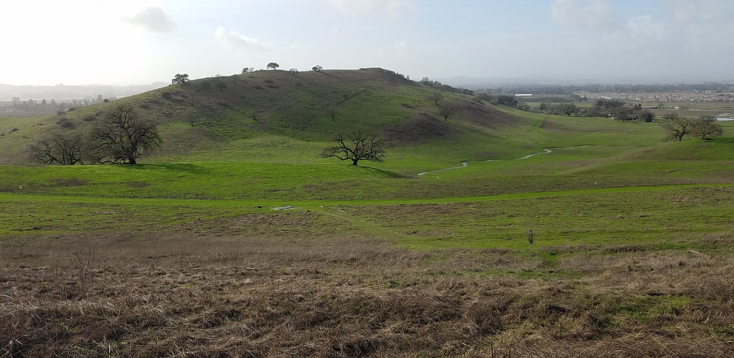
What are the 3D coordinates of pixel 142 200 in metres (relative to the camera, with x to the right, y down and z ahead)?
(-23.03, 2.24, 45.66)

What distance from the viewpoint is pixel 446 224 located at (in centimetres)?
3462

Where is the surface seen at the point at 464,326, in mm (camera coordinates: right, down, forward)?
(2103, 3170, 9547)

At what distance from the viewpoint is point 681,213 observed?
34.2 m

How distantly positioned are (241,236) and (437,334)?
23.8 metres

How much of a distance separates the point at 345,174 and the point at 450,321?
53827mm

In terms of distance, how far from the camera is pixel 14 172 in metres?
55.5

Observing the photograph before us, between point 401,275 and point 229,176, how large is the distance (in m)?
49.1

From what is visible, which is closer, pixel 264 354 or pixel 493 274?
pixel 264 354

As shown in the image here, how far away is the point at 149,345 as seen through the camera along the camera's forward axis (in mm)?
8914

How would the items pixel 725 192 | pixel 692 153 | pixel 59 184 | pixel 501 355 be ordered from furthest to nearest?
pixel 692 153
pixel 59 184
pixel 725 192
pixel 501 355

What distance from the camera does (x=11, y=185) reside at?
49781 mm

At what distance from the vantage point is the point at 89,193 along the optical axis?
1913 inches

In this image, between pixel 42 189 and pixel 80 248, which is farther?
pixel 42 189

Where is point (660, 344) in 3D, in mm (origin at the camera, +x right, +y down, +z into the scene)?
(5540, 3132, 8398)

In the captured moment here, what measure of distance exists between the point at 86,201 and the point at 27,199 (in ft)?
20.0

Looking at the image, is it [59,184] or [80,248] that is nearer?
[80,248]

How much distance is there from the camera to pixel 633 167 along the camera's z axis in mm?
67562

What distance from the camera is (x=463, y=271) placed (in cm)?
1625

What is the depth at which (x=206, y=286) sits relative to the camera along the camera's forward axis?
13.1 meters

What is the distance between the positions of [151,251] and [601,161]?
3024 inches

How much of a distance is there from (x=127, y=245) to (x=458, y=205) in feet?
91.4

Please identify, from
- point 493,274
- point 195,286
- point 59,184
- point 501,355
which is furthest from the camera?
point 59,184
